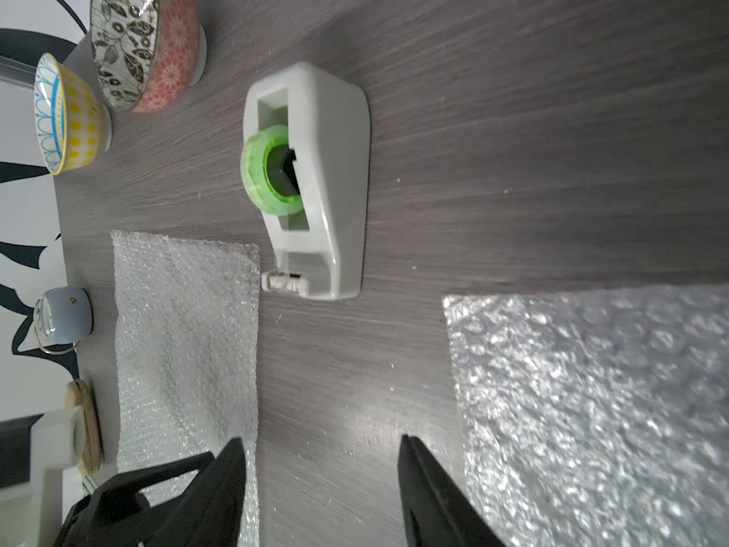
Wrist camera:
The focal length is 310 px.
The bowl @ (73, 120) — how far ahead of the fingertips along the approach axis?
~304mm.
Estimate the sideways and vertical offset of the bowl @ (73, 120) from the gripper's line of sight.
286mm to the left, 80mm up.
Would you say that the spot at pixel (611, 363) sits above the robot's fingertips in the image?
Yes.
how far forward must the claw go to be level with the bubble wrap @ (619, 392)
~29mm.
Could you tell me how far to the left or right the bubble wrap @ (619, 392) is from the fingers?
115mm to the right.
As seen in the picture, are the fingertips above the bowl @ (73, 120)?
No.
